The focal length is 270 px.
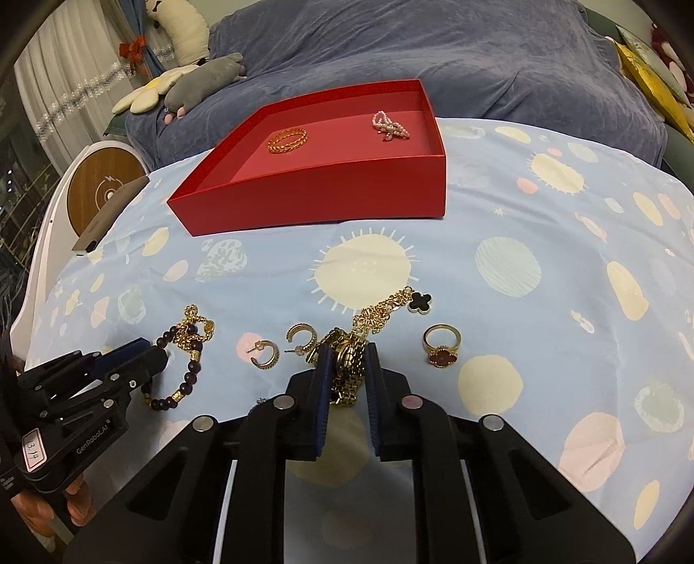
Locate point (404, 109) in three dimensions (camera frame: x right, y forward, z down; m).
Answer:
(0.079, 0.310, -0.240)

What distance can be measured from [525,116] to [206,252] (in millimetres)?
815

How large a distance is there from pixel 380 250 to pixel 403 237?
0.019m

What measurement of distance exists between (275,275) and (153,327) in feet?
0.393

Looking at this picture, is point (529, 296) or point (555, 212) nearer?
point (529, 296)

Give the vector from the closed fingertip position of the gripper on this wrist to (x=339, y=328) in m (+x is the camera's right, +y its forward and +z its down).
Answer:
(-0.005, 0.016, -0.011)

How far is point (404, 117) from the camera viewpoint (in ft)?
0.984

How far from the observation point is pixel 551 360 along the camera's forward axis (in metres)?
0.109

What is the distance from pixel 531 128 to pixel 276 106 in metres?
0.370

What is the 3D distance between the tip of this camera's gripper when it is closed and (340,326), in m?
0.024

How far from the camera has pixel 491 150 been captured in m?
0.227

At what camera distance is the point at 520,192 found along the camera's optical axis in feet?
0.592

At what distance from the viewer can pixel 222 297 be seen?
0.182 metres

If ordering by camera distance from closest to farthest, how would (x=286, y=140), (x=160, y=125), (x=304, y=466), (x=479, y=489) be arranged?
(x=479, y=489), (x=304, y=466), (x=286, y=140), (x=160, y=125)

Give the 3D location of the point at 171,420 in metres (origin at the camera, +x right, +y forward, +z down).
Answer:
(-0.115, 0.129, 0.091)

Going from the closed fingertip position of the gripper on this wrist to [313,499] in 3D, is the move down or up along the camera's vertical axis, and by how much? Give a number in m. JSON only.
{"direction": "down", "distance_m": 0.067}

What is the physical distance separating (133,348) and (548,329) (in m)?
0.276

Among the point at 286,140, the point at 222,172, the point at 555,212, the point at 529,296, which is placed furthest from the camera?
the point at 286,140

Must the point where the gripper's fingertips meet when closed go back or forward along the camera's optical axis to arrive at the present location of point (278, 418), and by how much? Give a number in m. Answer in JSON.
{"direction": "back", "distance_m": 0.060}

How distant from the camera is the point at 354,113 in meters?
0.329

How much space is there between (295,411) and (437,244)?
13.8 centimetres

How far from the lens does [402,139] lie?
0.857 feet

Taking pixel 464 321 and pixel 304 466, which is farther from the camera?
pixel 464 321

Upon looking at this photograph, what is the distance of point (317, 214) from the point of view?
19.6cm

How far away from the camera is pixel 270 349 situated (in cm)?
14.9

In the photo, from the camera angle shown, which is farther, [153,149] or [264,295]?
[153,149]

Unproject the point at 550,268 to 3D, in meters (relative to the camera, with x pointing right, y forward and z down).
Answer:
(0.134, 0.139, -0.009)
